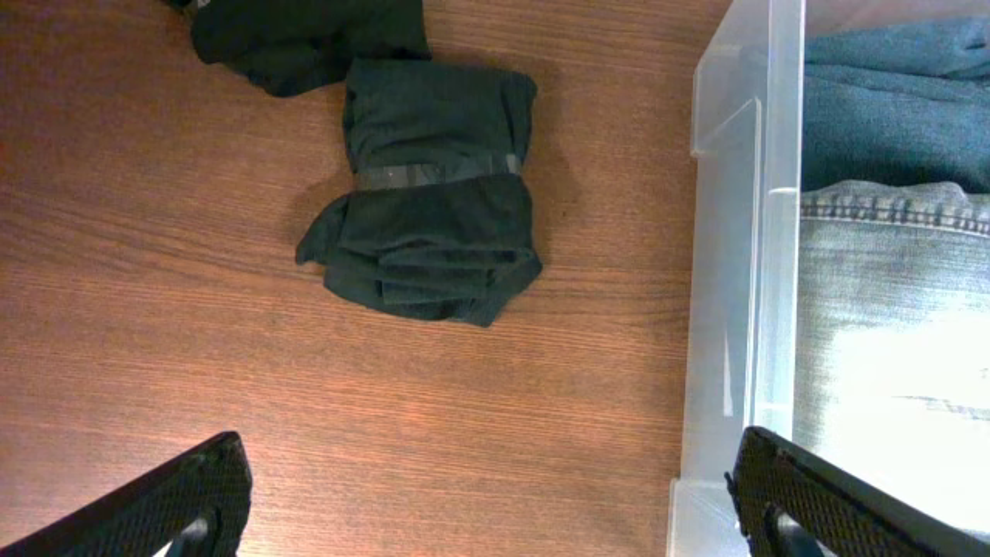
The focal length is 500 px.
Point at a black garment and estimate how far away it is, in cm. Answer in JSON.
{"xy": [424, 252], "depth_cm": 28.7}
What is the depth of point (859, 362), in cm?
22.7
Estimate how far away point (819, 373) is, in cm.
23.2
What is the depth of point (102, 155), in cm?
33.2
